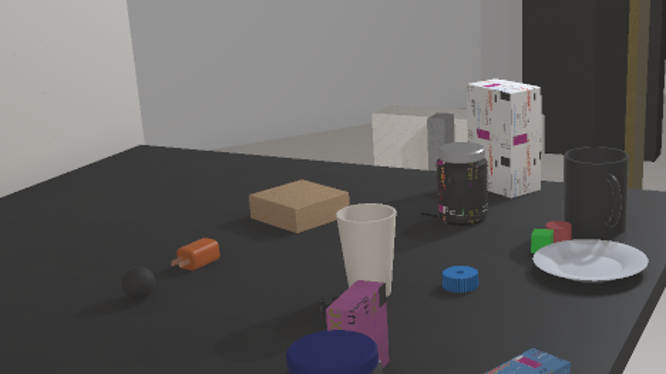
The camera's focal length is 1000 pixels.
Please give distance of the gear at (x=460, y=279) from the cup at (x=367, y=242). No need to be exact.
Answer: 123 mm
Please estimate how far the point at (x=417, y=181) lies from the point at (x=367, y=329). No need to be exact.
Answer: 692 mm
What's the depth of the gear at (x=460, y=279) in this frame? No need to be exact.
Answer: 1174 mm
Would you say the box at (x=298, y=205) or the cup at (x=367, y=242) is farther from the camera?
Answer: the box
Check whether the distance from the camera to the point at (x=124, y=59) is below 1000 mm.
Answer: nope
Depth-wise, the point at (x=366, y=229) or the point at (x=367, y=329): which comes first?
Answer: the point at (x=367, y=329)
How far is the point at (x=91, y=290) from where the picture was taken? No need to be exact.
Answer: 1262 mm
